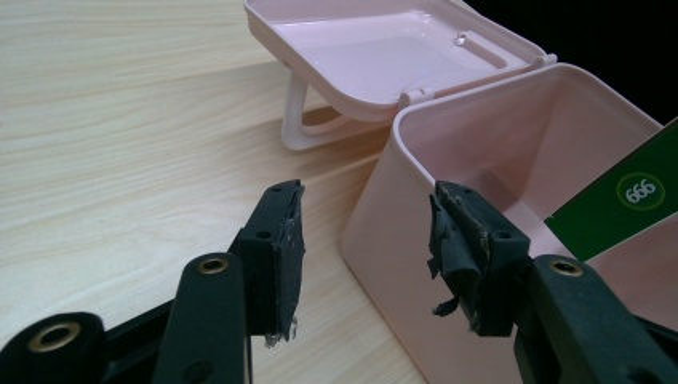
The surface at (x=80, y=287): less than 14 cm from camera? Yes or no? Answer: No
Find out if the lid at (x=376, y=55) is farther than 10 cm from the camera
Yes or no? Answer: Yes
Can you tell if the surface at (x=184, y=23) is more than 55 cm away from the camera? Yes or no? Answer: No
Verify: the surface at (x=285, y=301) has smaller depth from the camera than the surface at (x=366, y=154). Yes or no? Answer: Yes
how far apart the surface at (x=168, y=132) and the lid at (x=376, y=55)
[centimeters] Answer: 18.7 cm
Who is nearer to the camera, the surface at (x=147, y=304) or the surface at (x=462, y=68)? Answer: The surface at (x=147, y=304)
